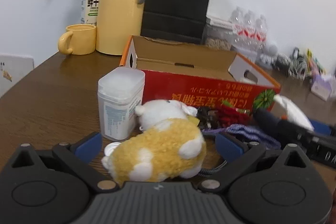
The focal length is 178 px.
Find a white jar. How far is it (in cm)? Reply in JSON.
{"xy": [119, 103], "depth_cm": 19.4}
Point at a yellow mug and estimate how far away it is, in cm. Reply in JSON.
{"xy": [81, 39], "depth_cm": 46.0}
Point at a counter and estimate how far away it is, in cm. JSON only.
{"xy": [48, 92], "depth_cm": 29.7}
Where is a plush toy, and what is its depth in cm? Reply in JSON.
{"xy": [160, 144], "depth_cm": 15.8}
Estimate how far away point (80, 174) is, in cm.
6.4
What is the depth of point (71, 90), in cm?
31.7
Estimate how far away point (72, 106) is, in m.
0.276
